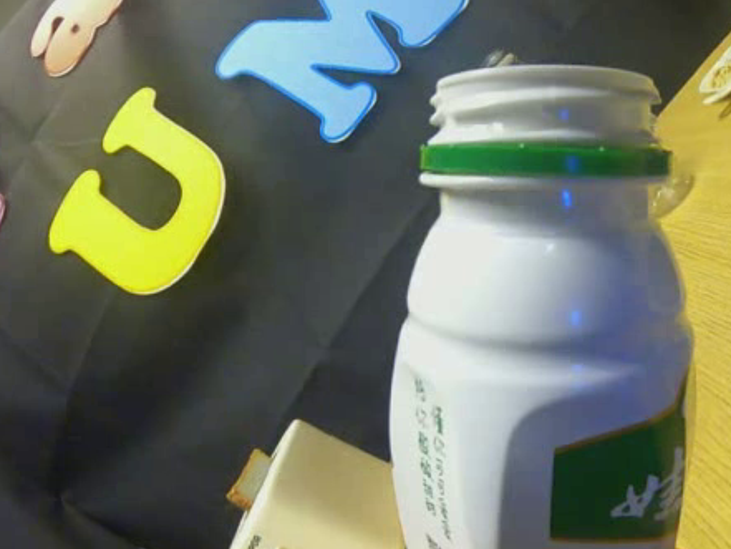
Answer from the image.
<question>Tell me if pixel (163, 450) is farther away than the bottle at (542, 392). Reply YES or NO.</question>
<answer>YES</answer>
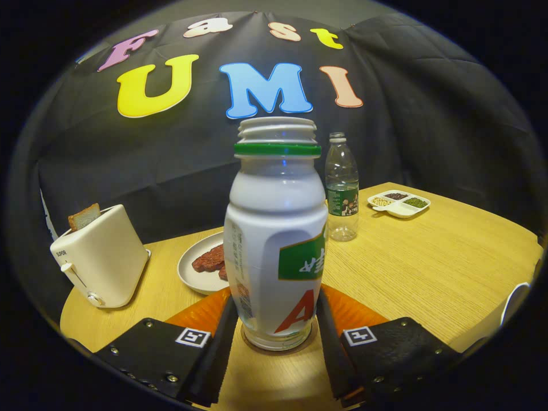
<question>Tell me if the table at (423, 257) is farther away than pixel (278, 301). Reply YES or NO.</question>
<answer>YES</answer>
